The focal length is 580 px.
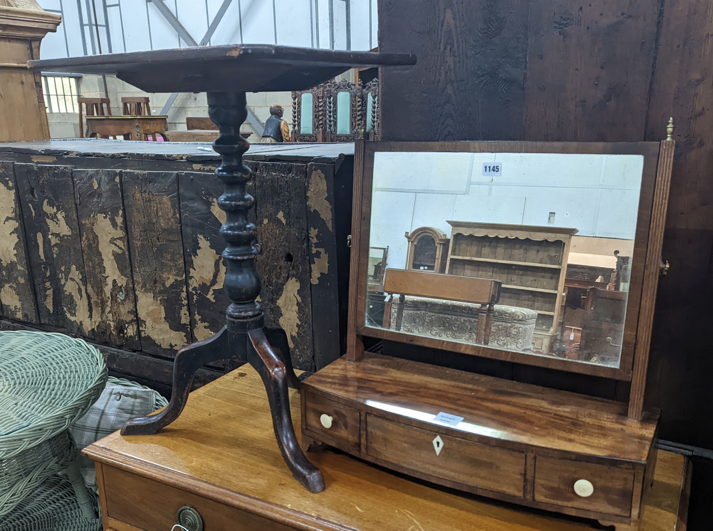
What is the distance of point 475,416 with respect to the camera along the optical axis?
0.97 m

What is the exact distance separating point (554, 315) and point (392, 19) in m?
0.68

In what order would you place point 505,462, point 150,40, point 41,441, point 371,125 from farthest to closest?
point 150,40 → point 371,125 → point 41,441 → point 505,462

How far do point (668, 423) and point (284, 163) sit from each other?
102cm

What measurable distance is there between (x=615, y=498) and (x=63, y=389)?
1.26 meters

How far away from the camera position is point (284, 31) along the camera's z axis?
7.29 metres

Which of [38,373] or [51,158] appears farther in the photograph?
[51,158]

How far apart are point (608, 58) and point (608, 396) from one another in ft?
2.07

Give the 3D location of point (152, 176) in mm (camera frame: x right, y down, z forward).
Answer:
(-581, -255, 1649)

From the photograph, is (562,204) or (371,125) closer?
(562,204)

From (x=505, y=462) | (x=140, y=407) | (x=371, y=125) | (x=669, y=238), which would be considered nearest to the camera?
(x=505, y=462)

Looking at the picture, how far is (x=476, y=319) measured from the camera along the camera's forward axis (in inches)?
43.0

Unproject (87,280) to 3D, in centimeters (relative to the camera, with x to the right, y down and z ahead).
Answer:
(-88, 5, 190)

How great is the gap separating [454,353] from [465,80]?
57 centimetres

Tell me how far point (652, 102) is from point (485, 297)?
0.44 meters

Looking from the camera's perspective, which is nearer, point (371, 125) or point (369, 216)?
point (369, 216)

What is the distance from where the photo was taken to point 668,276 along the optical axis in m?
1.08

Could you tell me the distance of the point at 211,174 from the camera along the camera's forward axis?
1547 millimetres

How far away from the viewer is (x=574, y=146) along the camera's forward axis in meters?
0.99

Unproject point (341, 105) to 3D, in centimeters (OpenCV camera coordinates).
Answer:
(-12, -122, 444)

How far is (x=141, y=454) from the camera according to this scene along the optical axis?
116 centimetres

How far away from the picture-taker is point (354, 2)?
6873 millimetres

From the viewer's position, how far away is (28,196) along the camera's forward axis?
76.5 inches
